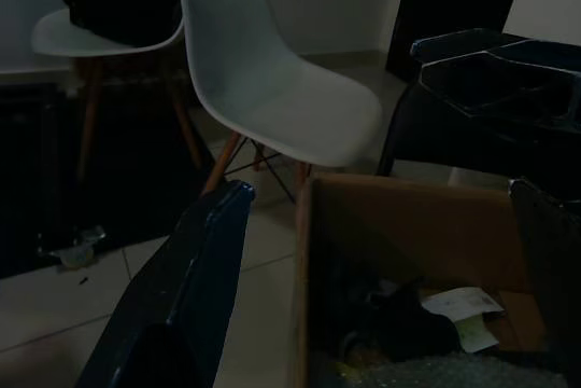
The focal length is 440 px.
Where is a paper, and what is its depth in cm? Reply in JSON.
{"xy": [457, 304], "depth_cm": 61.1}
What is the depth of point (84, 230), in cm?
102.0
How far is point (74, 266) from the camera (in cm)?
100.1
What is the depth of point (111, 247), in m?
1.07
